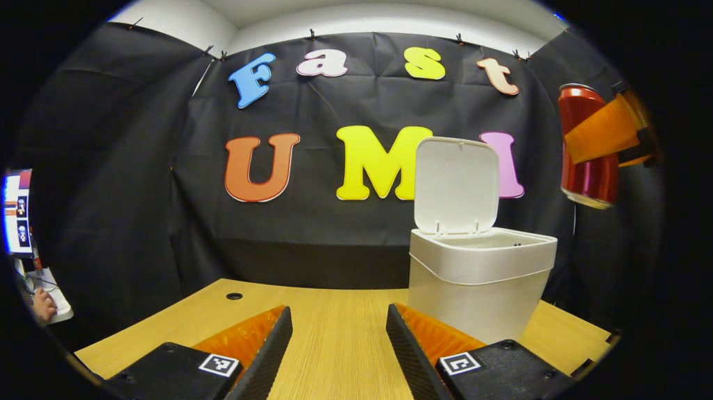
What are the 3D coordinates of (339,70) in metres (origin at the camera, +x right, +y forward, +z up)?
(-0.057, 0.775, 0.614)

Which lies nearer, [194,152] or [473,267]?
[473,267]

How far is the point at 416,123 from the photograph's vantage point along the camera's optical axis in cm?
74.0

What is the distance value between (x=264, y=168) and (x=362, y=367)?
0.719 metres

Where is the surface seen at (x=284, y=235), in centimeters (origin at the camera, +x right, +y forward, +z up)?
(-23.2, 68.8, -12.9)

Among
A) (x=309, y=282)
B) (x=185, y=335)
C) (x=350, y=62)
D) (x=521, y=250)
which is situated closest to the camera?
(x=521, y=250)

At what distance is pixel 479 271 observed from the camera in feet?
0.642

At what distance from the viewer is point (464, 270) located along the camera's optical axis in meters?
0.201

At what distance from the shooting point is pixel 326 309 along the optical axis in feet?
1.628

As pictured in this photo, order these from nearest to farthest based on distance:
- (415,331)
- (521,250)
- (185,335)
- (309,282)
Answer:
(415,331)
(521,250)
(185,335)
(309,282)

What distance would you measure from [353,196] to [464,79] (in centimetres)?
77.0

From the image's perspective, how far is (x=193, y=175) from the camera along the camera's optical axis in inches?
26.45

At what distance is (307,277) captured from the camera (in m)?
0.676

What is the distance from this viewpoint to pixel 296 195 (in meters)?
0.718

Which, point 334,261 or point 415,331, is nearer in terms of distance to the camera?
point 415,331

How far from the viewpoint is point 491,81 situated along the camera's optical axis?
726mm

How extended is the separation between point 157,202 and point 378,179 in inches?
31.93

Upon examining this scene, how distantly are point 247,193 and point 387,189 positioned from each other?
0.474 metres

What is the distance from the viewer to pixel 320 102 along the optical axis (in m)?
0.756

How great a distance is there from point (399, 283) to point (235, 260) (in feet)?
1.881

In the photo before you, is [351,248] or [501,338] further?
[351,248]

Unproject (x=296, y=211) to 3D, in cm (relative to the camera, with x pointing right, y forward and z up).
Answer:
(-19.7, 70.6, -4.0)

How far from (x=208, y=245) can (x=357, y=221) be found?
1.823ft
